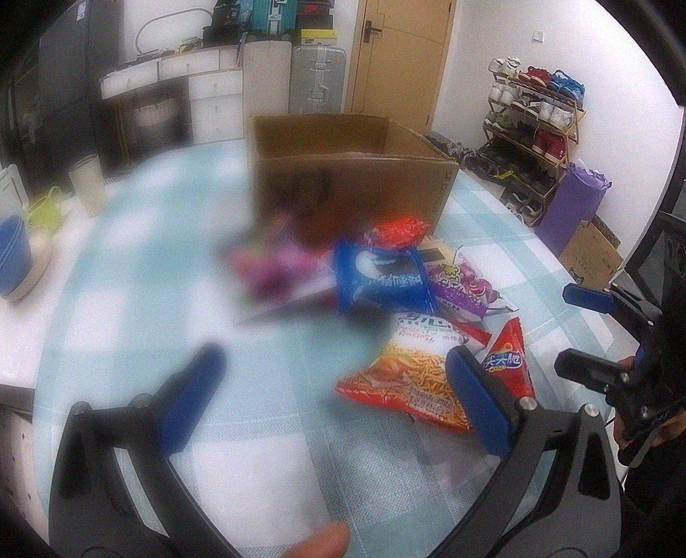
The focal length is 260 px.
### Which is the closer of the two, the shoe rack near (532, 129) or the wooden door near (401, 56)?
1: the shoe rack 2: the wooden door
1

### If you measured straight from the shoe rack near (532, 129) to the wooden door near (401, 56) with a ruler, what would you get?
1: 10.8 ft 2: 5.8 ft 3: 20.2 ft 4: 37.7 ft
2

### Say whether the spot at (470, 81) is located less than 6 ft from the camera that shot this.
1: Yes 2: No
2

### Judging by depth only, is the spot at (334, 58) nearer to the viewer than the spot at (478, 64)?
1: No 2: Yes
2

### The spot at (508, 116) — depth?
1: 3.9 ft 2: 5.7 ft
2

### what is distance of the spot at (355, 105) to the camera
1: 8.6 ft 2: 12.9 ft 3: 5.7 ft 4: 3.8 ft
1

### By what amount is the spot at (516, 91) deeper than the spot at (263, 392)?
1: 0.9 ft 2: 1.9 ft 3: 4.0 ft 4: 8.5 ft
3

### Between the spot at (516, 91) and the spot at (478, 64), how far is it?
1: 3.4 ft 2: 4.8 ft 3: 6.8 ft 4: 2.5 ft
1

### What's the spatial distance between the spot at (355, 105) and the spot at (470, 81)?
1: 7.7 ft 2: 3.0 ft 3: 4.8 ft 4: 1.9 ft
3

